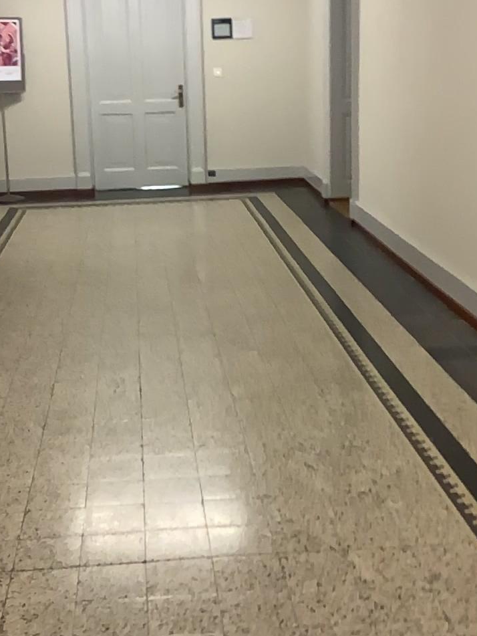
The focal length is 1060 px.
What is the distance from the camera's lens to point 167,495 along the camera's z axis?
370cm

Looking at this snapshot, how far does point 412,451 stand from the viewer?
4038 mm

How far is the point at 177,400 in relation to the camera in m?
4.60

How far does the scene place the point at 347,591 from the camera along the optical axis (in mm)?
3072

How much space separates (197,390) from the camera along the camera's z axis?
15.5 feet

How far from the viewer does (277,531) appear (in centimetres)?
344
